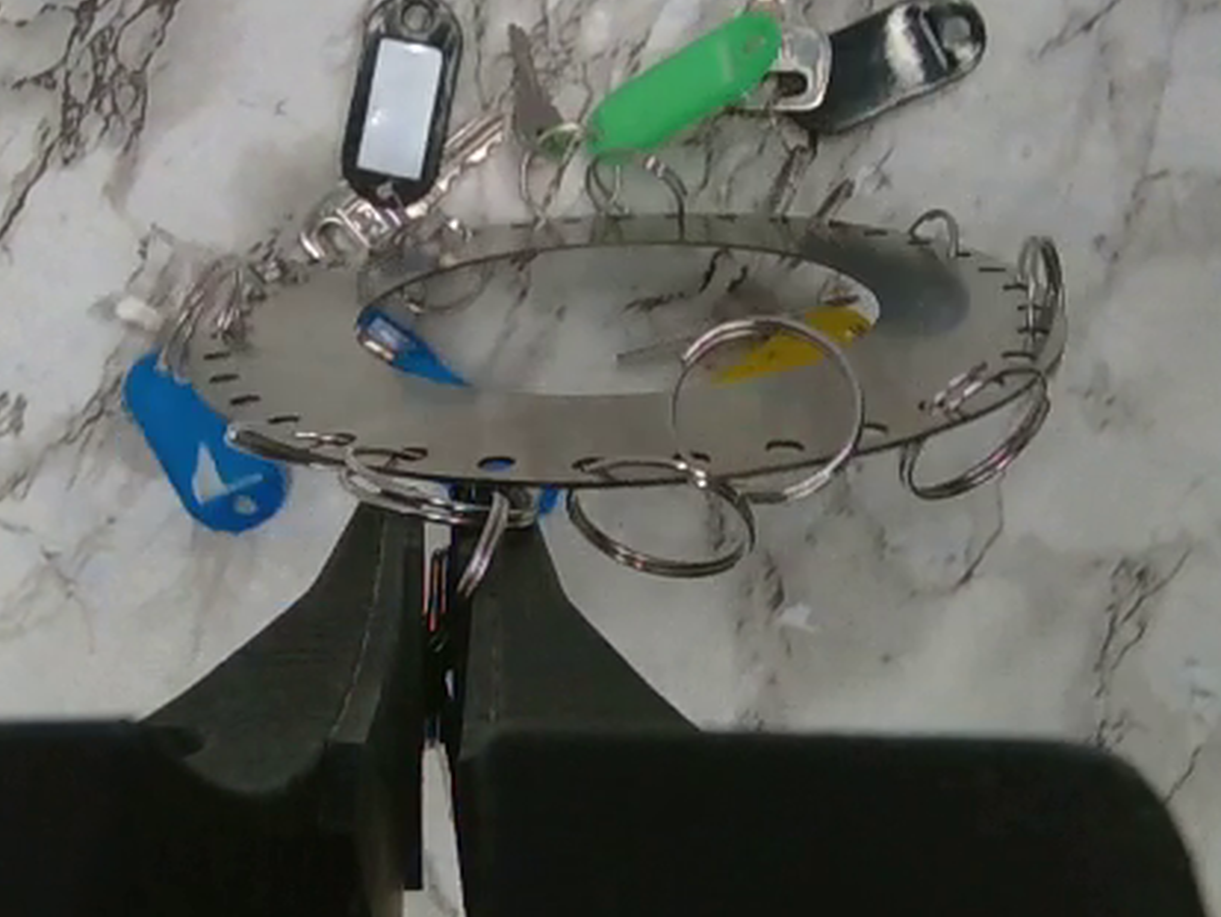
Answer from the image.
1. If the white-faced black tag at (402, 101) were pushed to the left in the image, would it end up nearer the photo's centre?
no
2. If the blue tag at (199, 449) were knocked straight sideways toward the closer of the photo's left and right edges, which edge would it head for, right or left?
left
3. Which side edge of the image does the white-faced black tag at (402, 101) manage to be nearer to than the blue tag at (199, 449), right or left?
right
